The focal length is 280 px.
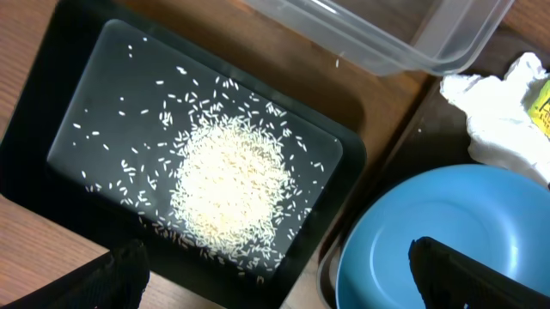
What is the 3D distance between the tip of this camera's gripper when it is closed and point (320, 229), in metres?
0.169

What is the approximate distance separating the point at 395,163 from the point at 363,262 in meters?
0.099

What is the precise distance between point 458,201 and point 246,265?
0.696 feet

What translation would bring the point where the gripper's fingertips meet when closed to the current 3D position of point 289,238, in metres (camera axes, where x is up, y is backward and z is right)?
(-0.047, -0.178, 0.013)

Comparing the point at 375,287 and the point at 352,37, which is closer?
the point at 352,37

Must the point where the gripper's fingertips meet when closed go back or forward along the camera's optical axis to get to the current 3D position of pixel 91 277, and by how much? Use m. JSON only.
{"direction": "back", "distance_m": 0.027}

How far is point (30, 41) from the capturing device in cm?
25.4

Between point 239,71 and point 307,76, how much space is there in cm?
6.2

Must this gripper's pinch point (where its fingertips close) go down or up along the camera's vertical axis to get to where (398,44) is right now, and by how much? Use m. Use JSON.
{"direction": "up", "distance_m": 0.098}

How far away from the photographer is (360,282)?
268 millimetres

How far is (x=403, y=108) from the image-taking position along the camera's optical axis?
258 millimetres

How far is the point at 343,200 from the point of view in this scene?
242 mm

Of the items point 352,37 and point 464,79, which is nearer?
point 352,37

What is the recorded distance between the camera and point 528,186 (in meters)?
0.217

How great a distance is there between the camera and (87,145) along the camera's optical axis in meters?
0.264

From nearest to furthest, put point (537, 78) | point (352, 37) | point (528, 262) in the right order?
1. point (352, 37)
2. point (537, 78)
3. point (528, 262)

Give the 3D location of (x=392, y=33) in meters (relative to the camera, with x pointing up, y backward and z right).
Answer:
(0.110, -0.251, 0.104)

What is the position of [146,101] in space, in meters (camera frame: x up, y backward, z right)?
(0.050, -0.258, -0.121)

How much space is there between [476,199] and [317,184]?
14.6cm

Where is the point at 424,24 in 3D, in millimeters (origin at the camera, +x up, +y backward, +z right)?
(118, -248, 133)

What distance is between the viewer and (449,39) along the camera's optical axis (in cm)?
18.5

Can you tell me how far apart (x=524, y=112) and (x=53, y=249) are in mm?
463

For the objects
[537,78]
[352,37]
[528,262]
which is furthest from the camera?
[528,262]

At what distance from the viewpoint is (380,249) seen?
26.7cm

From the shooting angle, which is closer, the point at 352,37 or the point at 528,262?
the point at 352,37

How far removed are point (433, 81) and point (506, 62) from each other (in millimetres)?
59

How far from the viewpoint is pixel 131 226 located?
0.892ft
